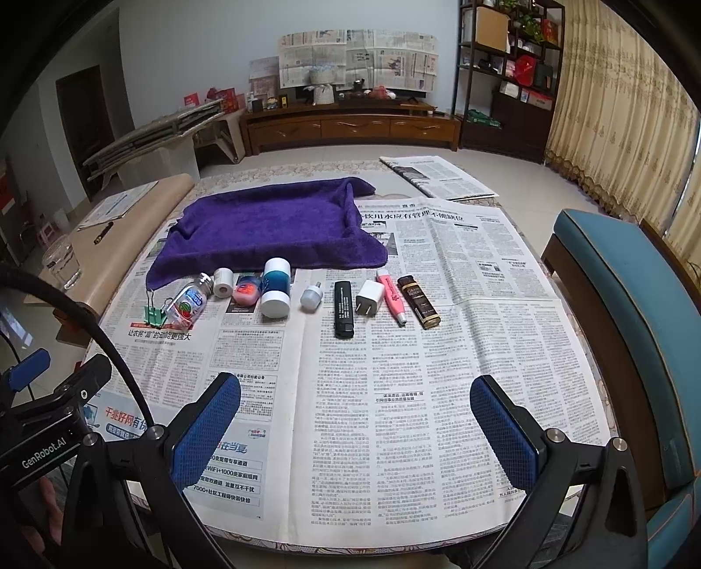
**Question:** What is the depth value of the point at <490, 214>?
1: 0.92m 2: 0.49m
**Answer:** 2

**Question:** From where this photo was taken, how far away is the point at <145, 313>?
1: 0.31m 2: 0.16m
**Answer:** 1

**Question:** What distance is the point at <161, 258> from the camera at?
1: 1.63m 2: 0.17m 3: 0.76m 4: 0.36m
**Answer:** 4

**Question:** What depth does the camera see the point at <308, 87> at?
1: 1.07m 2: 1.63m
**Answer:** 2

